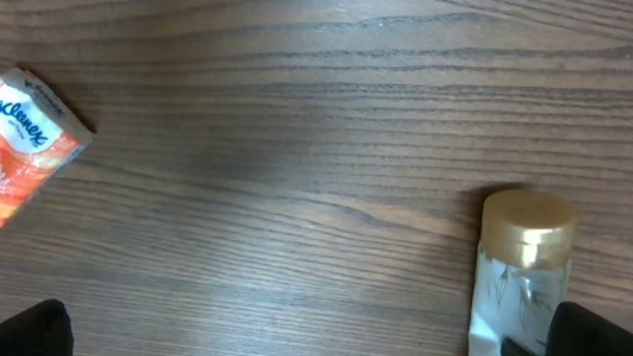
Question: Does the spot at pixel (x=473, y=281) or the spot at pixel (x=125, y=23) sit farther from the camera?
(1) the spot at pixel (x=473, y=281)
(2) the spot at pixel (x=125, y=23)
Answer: 1

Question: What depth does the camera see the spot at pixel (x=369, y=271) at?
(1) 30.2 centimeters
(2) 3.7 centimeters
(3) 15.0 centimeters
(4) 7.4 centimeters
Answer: 1

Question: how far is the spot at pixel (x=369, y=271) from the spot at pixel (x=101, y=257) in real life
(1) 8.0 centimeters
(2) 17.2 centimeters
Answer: 2

